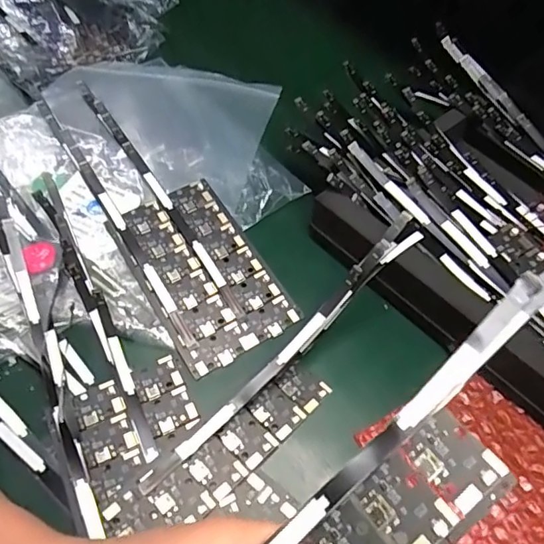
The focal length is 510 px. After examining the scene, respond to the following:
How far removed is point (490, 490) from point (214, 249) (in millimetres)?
231

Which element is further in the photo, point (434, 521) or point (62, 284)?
point (62, 284)

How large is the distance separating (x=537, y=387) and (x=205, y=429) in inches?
7.50

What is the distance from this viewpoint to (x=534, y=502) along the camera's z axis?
0.26 m

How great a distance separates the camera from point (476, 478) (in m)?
0.17

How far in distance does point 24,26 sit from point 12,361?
1.247ft

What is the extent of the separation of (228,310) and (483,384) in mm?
159

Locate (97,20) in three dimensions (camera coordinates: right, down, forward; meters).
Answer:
(-0.182, -0.263, 0.536)

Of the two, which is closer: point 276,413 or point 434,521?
point 434,521

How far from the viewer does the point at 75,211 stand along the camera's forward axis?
367mm

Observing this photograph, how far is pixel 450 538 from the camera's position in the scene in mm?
161

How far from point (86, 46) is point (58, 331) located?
0.32m

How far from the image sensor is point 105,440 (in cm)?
27.9

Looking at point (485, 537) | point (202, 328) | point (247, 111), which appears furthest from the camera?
point (247, 111)

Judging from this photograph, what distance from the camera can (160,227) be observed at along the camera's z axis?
1.172ft

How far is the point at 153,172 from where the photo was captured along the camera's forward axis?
38.7 centimetres

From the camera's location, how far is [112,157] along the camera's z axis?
395 mm

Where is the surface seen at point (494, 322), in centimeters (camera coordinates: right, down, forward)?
(8.0, 1.8, 18.3)

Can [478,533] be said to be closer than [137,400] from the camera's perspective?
Yes

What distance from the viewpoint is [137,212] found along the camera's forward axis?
1.195 feet

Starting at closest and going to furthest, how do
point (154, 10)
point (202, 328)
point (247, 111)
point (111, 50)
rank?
point (202, 328) < point (247, 111) < point (111, 50) < point (154, 10)

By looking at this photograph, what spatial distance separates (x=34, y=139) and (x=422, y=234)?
12.03 inches

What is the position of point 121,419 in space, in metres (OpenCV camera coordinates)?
(-0.084, 0.082, 0.286)
